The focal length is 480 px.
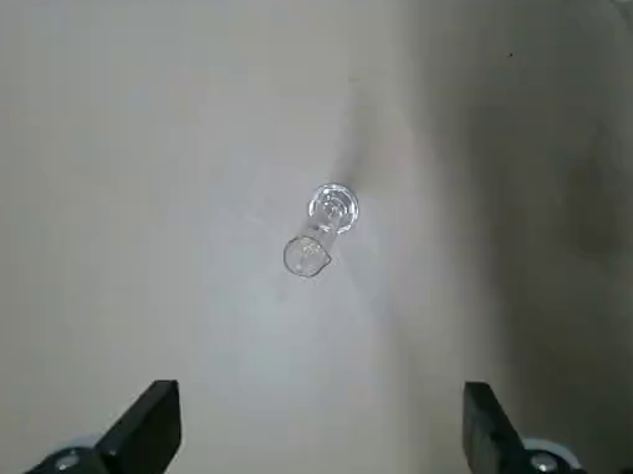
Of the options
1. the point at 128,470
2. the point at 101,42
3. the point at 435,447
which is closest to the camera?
the point at 128,470

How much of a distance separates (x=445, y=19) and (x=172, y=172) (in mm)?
359

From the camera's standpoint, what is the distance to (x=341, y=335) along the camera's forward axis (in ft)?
1.982

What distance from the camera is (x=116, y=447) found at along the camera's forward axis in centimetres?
11.1

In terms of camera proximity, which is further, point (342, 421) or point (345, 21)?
point (342, 421)

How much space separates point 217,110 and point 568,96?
0.401m

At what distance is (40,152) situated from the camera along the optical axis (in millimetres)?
599

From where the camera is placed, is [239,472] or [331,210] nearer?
[331,210]

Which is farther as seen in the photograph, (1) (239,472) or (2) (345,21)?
(1) (239,472)

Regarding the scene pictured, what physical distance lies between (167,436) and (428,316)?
0.487 meters

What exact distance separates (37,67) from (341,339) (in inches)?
18.96

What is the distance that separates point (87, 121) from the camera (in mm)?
585

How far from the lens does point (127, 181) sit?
23.40 inches

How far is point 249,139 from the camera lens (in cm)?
56.9

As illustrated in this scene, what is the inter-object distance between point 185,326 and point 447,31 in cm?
47.1

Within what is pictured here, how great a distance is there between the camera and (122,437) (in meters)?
0.113

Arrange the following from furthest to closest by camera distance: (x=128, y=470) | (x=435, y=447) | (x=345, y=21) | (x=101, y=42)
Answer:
(x=435, y=447) > (x=101, y=42) > (x=345, y=21) > (x=128, y=470)

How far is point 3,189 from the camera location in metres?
0.613

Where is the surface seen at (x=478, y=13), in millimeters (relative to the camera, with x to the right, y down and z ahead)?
(177, -246, 513)

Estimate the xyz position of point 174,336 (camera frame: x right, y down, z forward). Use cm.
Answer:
(-17.9, 12.7, 62.8)

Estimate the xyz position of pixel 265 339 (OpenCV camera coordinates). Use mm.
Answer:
(-63, 129, 616)

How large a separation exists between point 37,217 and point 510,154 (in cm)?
57.4

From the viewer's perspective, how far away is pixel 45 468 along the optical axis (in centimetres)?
10.1
